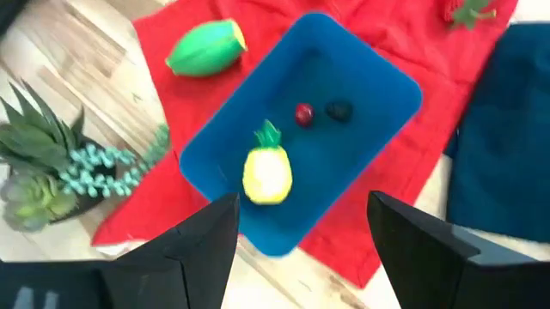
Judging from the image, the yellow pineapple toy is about 8.1 centimeters long.
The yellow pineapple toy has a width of 4.2 centimeters.
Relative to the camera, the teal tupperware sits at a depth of 26.3 centimeters.
